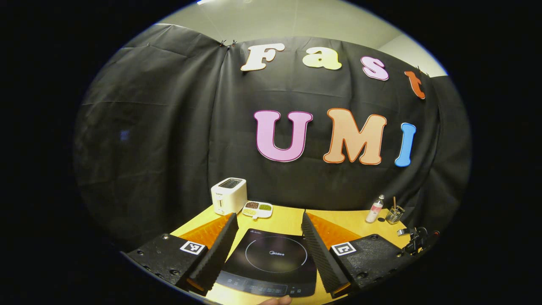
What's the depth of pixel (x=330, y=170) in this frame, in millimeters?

663 millimeters

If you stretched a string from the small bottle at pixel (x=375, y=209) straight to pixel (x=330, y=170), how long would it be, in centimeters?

36.2 centimeters

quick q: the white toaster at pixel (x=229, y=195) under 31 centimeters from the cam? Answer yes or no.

No

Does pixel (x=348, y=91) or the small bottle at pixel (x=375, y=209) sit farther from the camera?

Pixel (x=348, y=91)

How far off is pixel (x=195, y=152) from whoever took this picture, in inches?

28.6 inches

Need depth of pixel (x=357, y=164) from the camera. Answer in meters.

0.617 meters

